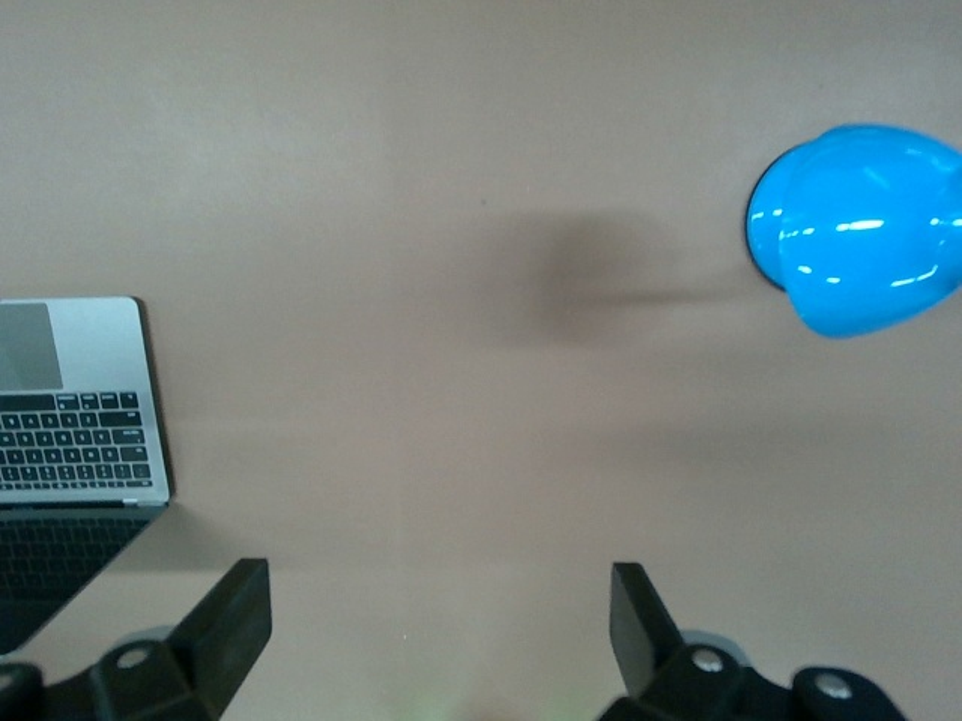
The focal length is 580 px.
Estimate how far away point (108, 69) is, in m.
0.507
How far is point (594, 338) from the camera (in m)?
0.561
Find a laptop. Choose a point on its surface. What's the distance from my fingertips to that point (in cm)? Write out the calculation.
Where the fingertips would meet: at (446, 574), depth ≈ 16.4 cm
Laptop: at (84, 476), depth ≈ 58.2 cm
Forward = object depth - fingertip depth = 58.2 - 16.4 = 41.8 cm
Right of the fingertips ≈ -39.3 cm
Down from the fingertips ≈ 5.6 cm
Distance = √(forward² + right² + down²) = √(41.8² + (-39.3)² + 5.6²) = 57.6 cm
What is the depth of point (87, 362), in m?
0.553
